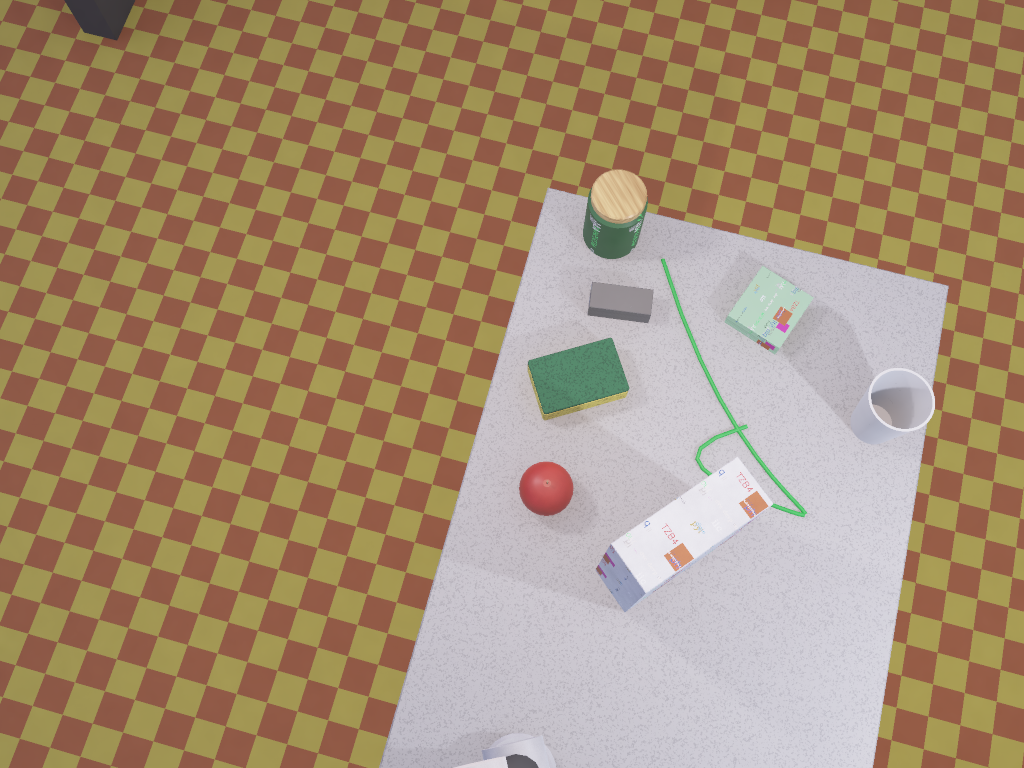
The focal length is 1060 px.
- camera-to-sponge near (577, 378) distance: 1.32 metres
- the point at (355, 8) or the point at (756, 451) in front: the point at (756, 451)
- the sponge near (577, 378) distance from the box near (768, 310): 0.27 metres
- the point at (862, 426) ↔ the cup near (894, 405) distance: 0.06 metres
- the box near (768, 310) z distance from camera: 1.36 metres
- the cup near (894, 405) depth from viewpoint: 1.32 metres
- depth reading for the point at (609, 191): 1.31 metres
